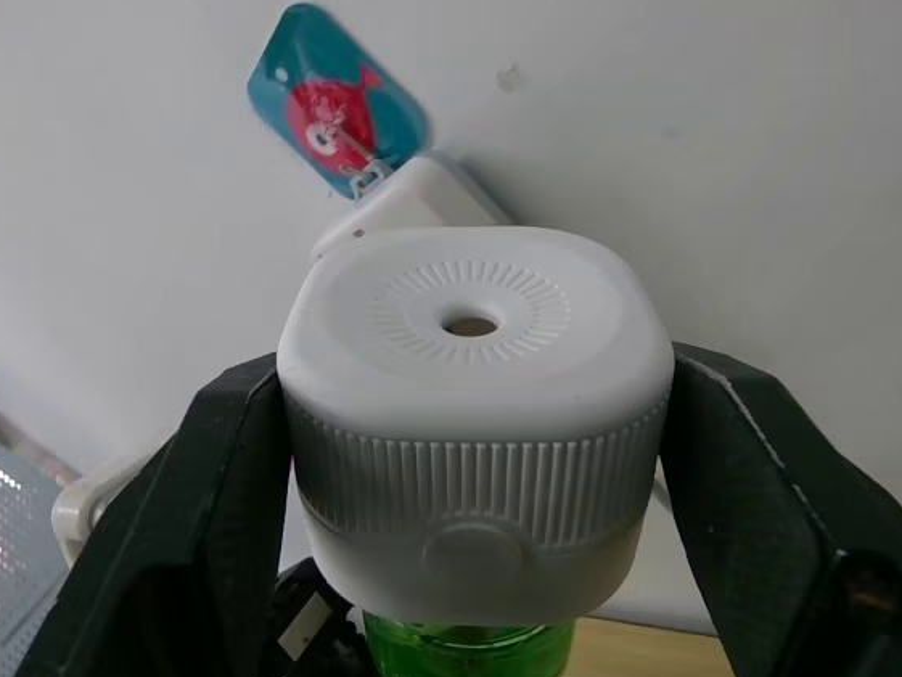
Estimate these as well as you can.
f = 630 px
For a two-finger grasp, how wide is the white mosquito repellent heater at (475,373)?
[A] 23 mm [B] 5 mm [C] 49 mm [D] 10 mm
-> [C]
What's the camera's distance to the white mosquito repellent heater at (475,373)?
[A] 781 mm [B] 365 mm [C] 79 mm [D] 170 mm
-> [C]
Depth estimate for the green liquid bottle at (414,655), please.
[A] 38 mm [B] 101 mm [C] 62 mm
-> [B]
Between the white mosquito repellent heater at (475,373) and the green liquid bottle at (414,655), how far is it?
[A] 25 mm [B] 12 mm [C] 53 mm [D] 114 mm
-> [C]
